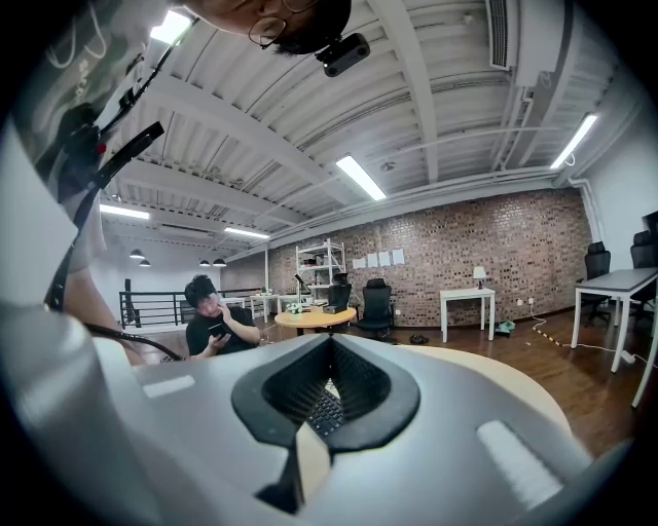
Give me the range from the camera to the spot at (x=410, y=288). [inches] 109.3 in
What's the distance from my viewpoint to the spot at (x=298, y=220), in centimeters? 398.9 cm
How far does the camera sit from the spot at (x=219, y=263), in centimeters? 461.9 cm
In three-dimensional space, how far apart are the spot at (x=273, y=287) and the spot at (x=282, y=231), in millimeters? 1922 mm
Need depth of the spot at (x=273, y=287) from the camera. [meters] 4.915 m
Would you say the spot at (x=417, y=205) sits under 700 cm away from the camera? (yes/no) yes
